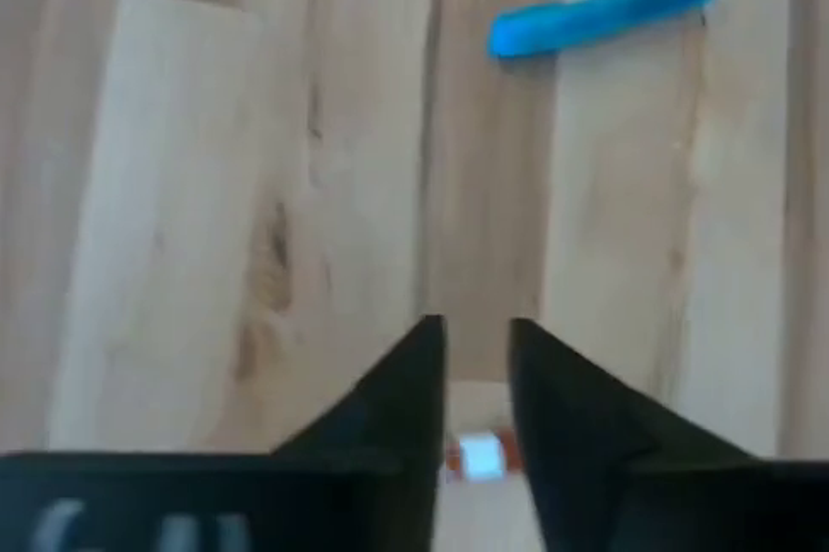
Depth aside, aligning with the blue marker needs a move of 1.6 in to the right and 2.6 in up.
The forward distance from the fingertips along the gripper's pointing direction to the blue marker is 3.6 in.
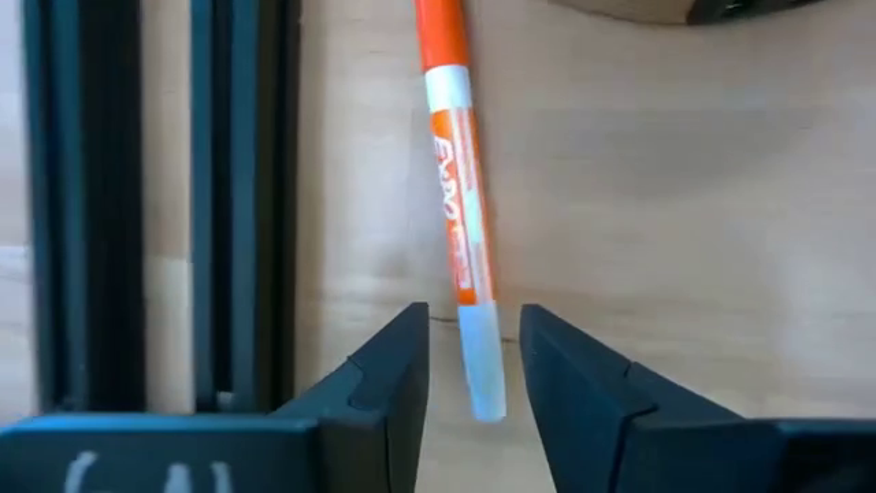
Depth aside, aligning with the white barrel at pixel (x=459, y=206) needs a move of 0.2 in to the left and 1.1 in up.
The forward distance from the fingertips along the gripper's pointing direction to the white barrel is 0.3 in.
